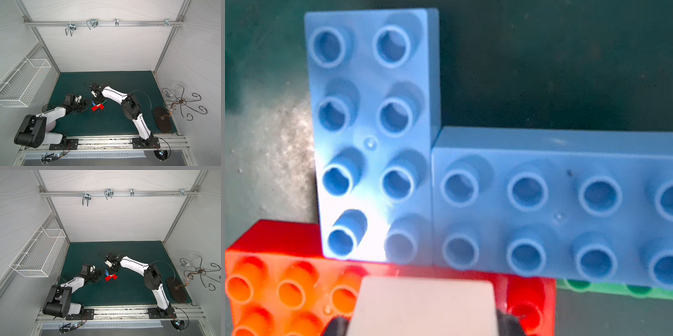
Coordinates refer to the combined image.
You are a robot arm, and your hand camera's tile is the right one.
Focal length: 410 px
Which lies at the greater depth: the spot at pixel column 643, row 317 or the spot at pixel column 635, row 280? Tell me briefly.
I think the spot at pixel column 643, row 317.
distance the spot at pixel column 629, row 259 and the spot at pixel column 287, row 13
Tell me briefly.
Approximately 128 millimetres.
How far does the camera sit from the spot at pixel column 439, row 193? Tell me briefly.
That's 110 millimetres.
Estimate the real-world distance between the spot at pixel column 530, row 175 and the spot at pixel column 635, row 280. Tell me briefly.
That's roughly 37 millimetres.
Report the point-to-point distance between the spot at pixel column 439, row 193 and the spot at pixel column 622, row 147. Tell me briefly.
Close to 48 millimetres.
